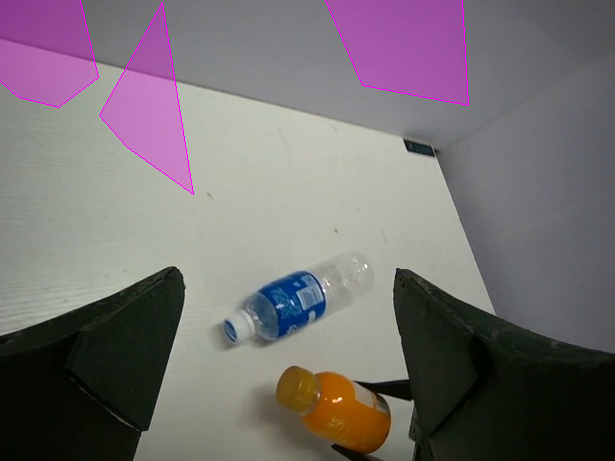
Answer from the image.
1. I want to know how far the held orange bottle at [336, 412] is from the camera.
35.8cm.
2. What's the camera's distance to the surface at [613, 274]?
66.8cm.
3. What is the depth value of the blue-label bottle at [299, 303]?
41.6cm.
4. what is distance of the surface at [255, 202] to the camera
51.0cm.
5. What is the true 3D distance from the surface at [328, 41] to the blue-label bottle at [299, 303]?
34.6cm.
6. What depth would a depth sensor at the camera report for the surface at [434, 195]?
80.0cm.
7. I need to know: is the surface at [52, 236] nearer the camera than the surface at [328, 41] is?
Yes.
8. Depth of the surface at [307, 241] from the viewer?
53.9cm.
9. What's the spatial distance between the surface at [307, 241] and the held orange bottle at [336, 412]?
24.2cm.
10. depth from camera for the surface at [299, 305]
41.5cm.
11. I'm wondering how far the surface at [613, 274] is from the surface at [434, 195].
34.2cm.
